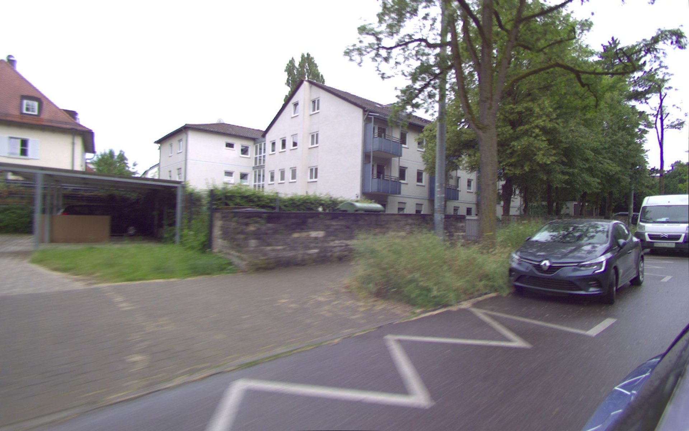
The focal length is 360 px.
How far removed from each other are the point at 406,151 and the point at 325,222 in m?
20.3

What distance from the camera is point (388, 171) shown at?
27351 mm

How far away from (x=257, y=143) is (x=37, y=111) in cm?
1783

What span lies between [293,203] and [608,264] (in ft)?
31.3

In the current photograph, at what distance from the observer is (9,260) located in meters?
8.88

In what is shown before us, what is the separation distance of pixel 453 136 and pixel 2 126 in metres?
32.9

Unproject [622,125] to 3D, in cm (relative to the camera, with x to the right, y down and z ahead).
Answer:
(2332, -680, 2945)

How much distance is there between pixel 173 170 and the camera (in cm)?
3625

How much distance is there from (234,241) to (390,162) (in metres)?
20.1

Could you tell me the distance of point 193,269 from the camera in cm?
783

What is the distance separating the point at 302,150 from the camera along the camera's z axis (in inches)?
1182

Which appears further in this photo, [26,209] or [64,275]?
[26,209]

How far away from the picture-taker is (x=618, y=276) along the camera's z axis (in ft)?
20.7

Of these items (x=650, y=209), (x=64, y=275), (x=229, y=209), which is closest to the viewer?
(x=64, y=275)

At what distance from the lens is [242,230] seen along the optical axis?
8359 millimetres

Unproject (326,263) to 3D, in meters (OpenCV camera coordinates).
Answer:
(-0.36, 1.32, 9.36)

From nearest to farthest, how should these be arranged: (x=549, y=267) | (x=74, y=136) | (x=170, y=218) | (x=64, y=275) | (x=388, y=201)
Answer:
1. (x=549, y=267)
2. (x=64, y=275)
3. (x=170, y=218)
4. (x=388, y=201)
5. (x=74, y=136)

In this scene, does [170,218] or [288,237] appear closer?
[288,237]

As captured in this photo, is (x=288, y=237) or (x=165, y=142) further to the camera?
(x=165, y=142)

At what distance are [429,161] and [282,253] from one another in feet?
45.8

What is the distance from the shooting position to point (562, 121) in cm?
1765

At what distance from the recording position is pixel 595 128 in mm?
21437

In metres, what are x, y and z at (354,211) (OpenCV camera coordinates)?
(0.44, -0.01, 11.28)
